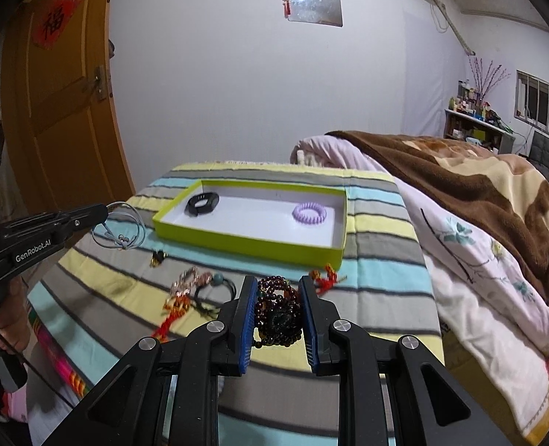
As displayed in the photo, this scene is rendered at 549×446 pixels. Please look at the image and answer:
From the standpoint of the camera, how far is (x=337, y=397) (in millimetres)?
137

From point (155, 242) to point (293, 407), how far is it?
0.30 m

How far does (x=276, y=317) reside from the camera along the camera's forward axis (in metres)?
0.10

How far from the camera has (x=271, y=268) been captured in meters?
0.27

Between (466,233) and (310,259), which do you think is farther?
(466,233)

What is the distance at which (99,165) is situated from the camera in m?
0.89

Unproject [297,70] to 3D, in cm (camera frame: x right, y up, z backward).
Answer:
(14.3, 97.6, -120.0)

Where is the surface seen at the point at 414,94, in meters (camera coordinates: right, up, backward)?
(1.207, 1.114, -1.443)

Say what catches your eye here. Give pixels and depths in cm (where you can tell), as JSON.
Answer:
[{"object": "pale blue cord bracelet", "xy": [122, 224]}, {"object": "floral quilt", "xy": [479, 274]}, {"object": "red knotted charm", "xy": [325, 277], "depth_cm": 24.8}, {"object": "wooden door", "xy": [57, 108]}, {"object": "brown blanket", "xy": [479, 171]}, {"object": "green tray", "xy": [241, 242], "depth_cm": 27.4}]

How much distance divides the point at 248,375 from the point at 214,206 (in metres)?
0.29

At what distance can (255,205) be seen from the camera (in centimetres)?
39.0

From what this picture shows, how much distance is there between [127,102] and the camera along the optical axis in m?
1.03

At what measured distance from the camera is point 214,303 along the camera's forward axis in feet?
0.75

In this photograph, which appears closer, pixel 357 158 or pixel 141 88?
pixel 357 158

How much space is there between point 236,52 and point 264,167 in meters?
1.05

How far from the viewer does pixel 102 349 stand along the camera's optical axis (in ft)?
0.53

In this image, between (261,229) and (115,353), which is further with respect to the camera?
(261,229)

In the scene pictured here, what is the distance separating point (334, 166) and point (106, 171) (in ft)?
3.60
